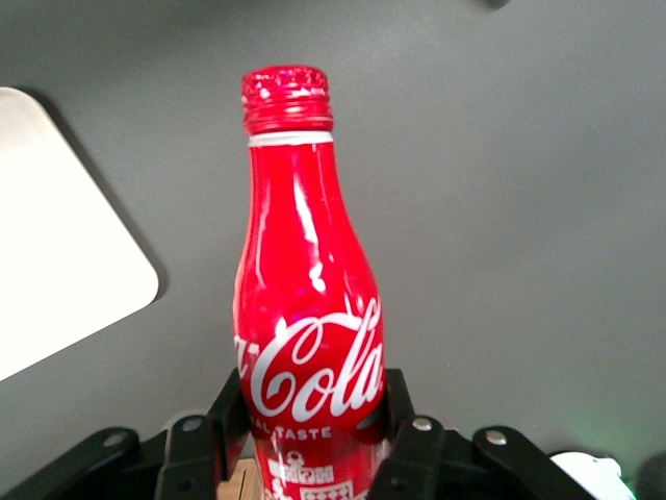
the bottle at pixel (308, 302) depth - 4.1in
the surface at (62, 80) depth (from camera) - 16.3in
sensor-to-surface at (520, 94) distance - 18.4in
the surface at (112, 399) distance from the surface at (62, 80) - 15.0in
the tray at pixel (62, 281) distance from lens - 18.3in
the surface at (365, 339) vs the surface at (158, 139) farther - The surface at (158, 139)
